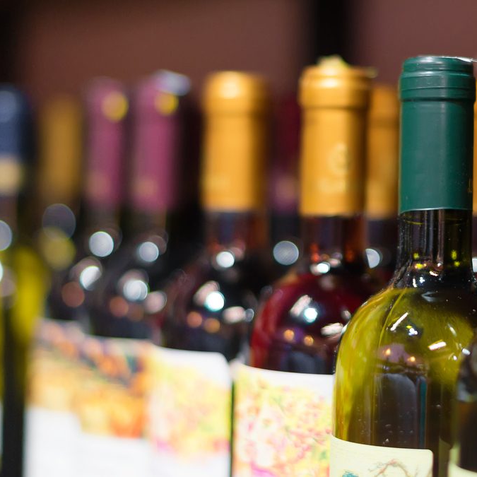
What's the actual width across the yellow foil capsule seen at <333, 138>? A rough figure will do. The width of the yellow foil capsule seen at <333, 138> is 3 cm.
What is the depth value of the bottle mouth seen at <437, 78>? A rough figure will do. In camera coordinates, the bottle mouth seen at <437, 78> has a depth of 54 cm.
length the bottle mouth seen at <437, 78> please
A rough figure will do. Measured along its longest side, the bottle mouth seen at <437, 78> is about 3 cm.
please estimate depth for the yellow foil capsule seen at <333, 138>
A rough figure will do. The camera is separated from the yellow foil capsule seen at <333, 138> by 61 cm.
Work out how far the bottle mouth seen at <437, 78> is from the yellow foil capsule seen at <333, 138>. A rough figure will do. distance from the bottle mouth seen at <437, 78> to the yellow foil capsule seen at <333, 138> is roughly 8 cm
